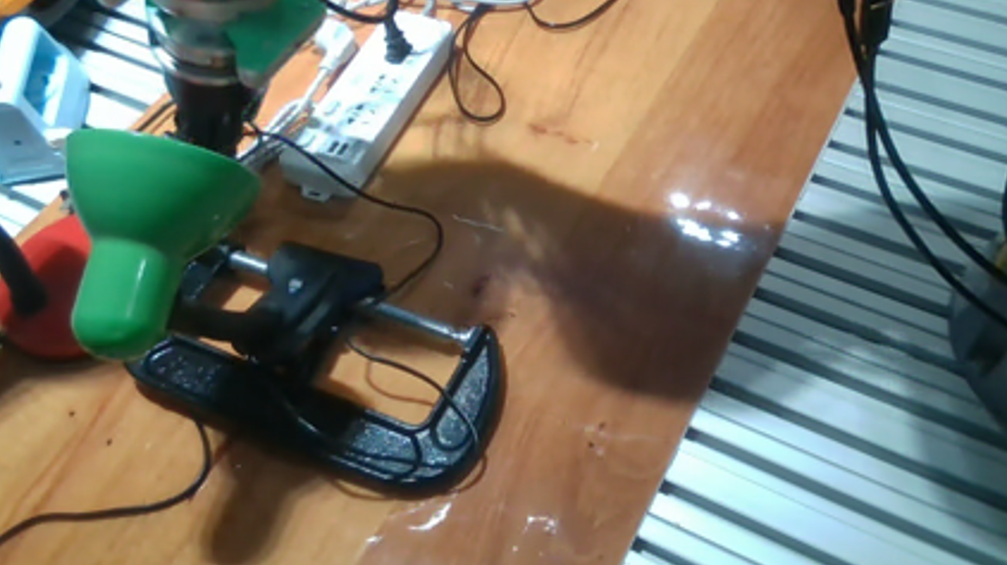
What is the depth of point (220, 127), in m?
0.876
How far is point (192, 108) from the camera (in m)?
0.839
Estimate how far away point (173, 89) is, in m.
0.833
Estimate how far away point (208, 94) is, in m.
0.822
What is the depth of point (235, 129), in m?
0.933
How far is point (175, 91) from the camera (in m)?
0.833
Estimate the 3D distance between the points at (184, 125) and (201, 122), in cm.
1.2
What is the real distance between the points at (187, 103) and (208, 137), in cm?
6.8
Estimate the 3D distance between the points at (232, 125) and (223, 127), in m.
0.058
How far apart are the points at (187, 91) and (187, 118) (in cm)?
3.7
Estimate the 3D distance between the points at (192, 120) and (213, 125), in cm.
2.9
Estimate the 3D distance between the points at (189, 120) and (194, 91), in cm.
4.1
